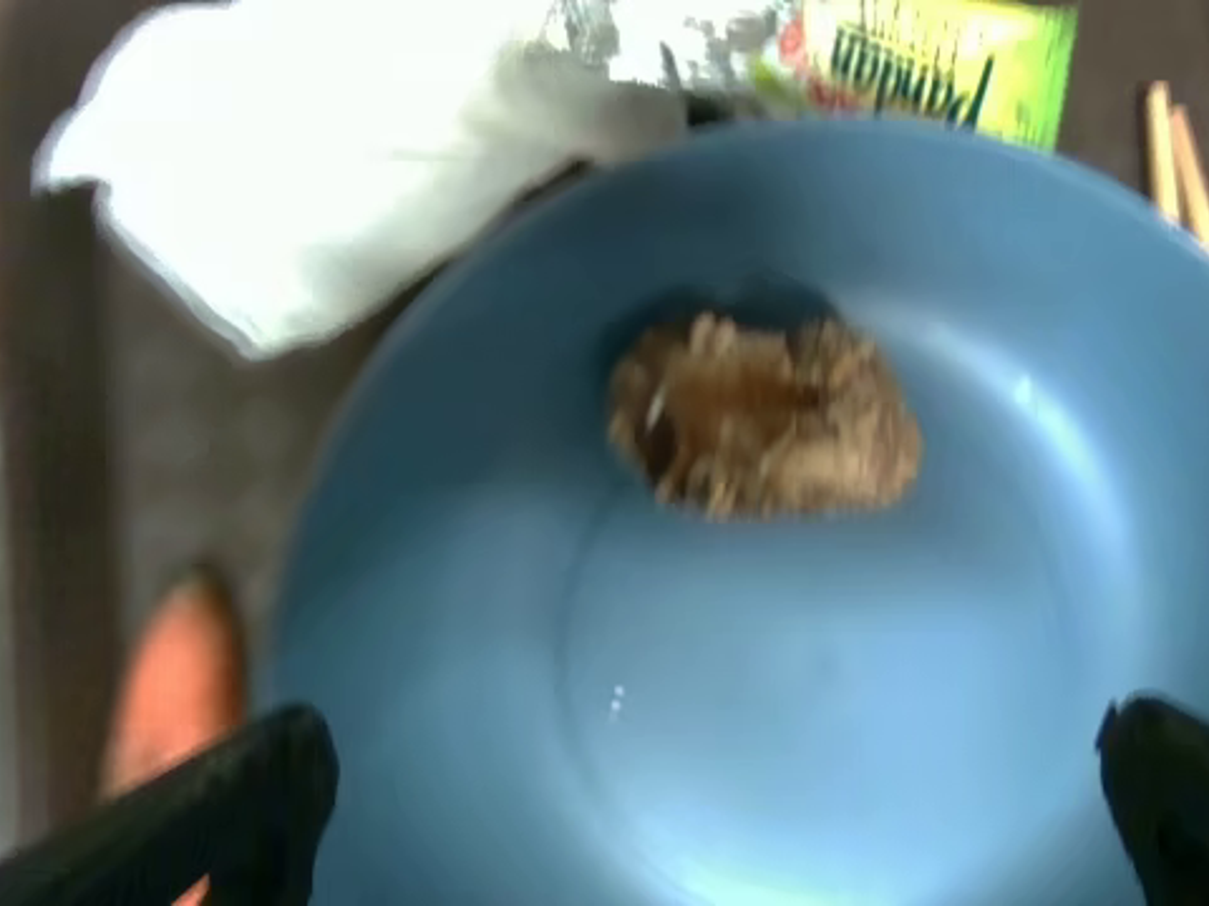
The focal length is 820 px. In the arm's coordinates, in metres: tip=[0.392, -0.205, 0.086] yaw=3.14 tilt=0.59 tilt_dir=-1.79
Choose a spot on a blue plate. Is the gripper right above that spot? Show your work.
Blue plate: pixel (668, 708)
Going straight down, the gripper lands at: (661, 656)
Gap right in the picture ≈ 0.002 m
Gap up in the picture ≈ -0.011 m
Picture right, in the arm's axes = (cos(yaw), sin(yaw)) = (cos(3.14), sin(3.14)) = (-1.000, 0.002)
Picture up, in the arm's axes = (-sin(yaw), cos(yaw)) = (-0.002, -1.000)
Move = gap right × picture right + gap up × picture up = 0.002 × (-1.000, 0.002) + (-0.011) × (-0.002, -1.000) = (-0.002, 0.011) m
Target = tip + move = (0.392, -0.205) + (-0.002, 0.011) = (0.390, -0.194) m
Length of the move = √((-0.002)² + 0.011²) = 0.011 m
Lined up (within 0.02 m)? 0.011 < 0.02, so yes
